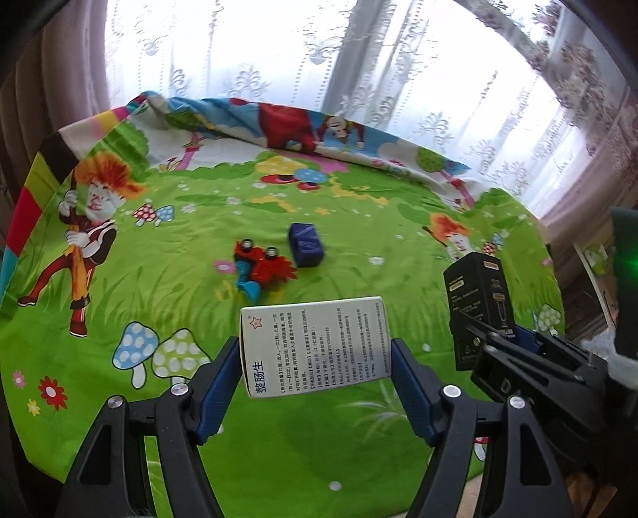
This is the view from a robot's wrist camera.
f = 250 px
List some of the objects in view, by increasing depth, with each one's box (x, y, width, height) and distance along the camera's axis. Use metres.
red toy: [234, 239, 63, 49]; 0.233 m
dark blue block: [288, 223, 36, 45]; 0.264 m

